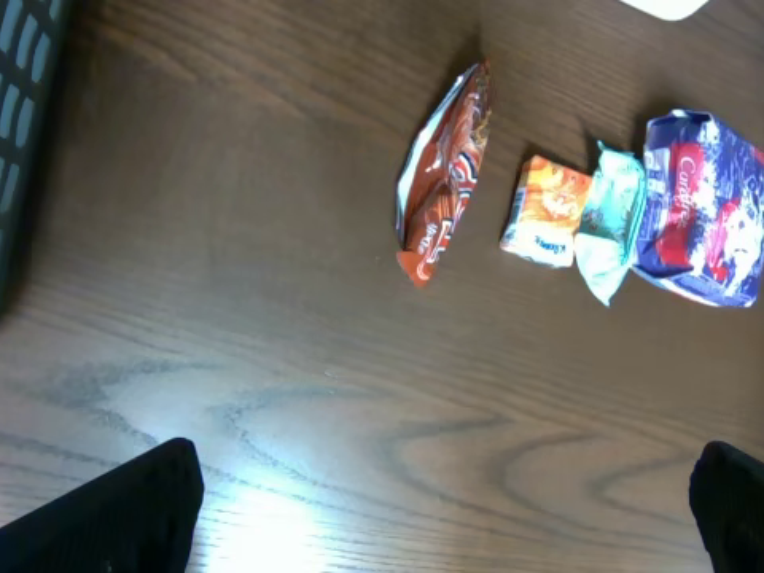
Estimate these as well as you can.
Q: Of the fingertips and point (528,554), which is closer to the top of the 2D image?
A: the fingertips
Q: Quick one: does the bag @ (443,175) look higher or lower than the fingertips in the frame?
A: higher
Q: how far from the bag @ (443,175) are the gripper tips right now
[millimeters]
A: 302
